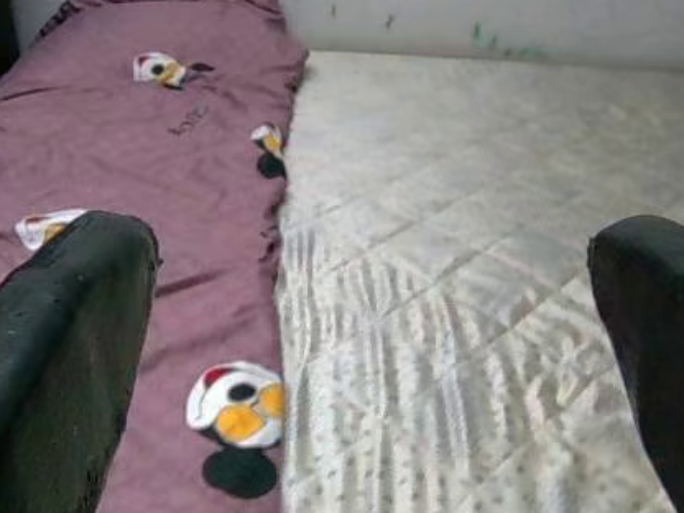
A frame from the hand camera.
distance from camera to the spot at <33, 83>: 40.1 inches
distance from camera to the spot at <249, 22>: 47.1 inches
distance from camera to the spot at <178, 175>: 33.3 inches
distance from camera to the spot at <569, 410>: 23.7 inches
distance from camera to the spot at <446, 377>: 24.6 inches
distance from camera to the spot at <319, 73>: 48.4 inches
